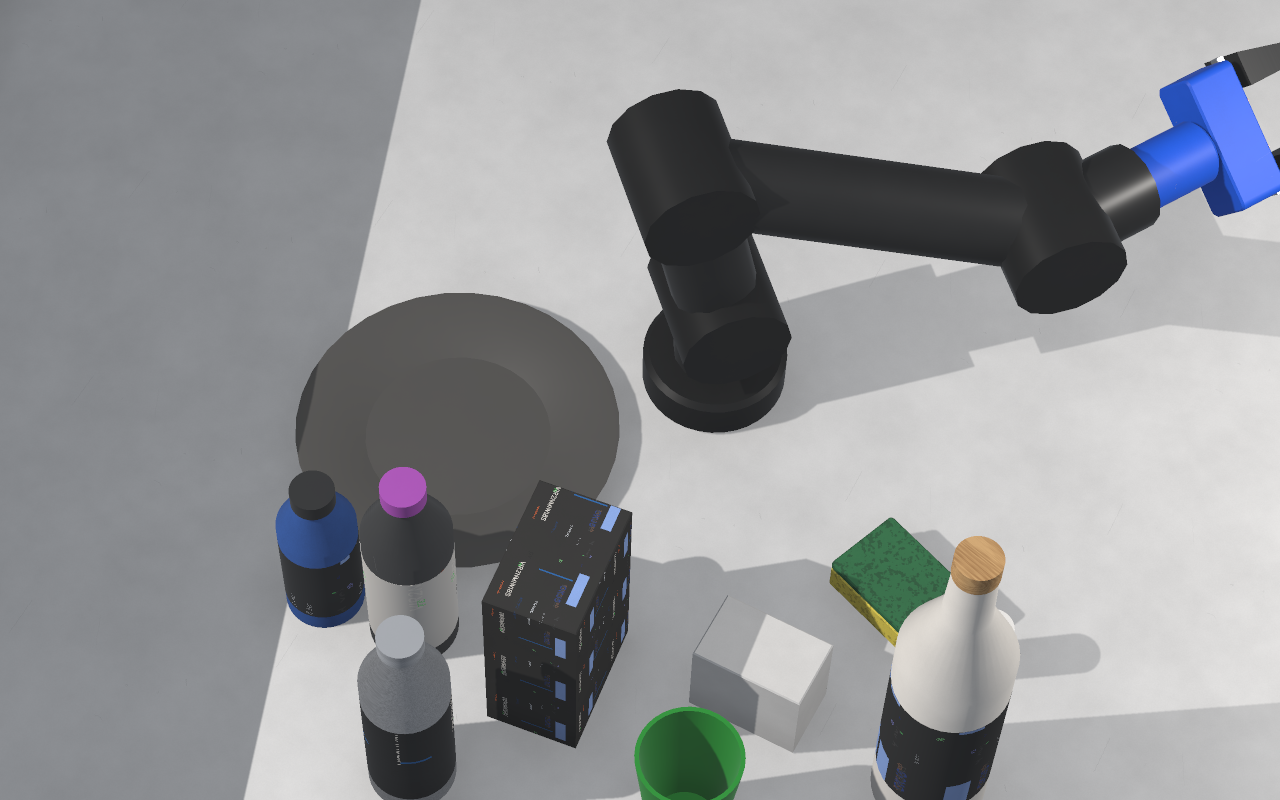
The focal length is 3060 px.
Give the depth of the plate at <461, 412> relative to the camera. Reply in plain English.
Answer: Relative to the camera, the plate at <461, 412> sits at a depth of 2.17 metres.
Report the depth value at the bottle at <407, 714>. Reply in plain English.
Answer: Looking through the camera, the bottle at <407, 714> is about 1.90 metres away.
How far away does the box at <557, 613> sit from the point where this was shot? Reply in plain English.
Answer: From the lens, the box at <557, 613> is about 1.91 metres away.
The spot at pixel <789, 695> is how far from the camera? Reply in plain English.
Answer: From the lens, the spot at pixel <789, 695> is about 1.98 metres away.
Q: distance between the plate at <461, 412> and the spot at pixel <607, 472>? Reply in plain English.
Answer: The spot at pixel <607, 472> lies at a distance from the plate at <461, 412> of about 0.12 metres.
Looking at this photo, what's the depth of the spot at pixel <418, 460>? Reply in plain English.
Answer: The range from the camera to the spot at pixel <418, 460> is 2.15 metres.
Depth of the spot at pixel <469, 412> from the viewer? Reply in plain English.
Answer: The camera's distance to the spot at pixel <469, 412> comes out to 2.17 metres.
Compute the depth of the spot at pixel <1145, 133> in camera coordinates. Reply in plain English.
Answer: The camera sees the spot at pixel <1145, 133> at a depth of 2.32 metres.
